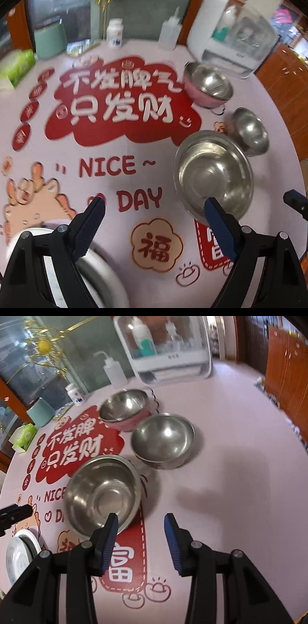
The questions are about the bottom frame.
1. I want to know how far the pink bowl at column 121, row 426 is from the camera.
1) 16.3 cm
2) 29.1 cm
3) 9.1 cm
2
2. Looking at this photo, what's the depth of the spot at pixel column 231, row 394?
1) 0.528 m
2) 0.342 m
2
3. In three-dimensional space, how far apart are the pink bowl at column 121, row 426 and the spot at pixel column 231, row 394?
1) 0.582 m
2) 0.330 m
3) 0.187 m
2
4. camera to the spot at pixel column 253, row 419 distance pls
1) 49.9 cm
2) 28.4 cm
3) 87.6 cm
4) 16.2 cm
2
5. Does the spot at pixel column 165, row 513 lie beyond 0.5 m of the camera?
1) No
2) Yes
1
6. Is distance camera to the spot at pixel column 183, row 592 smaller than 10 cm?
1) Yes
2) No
2
